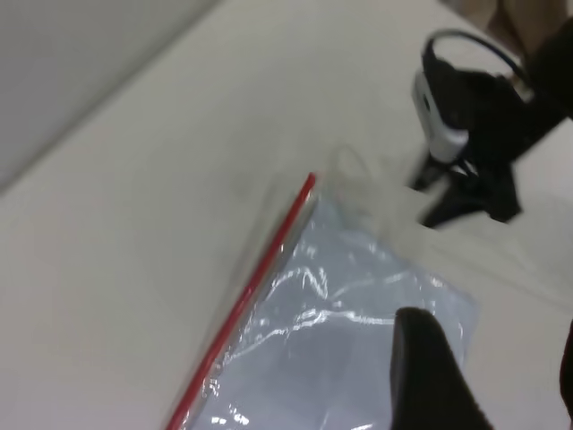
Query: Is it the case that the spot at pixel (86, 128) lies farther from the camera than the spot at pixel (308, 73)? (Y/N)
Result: N
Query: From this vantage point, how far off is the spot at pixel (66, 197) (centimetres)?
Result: roughly 51.2 centimetres
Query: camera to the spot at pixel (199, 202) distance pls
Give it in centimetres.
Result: roughly 55.3 centimetres
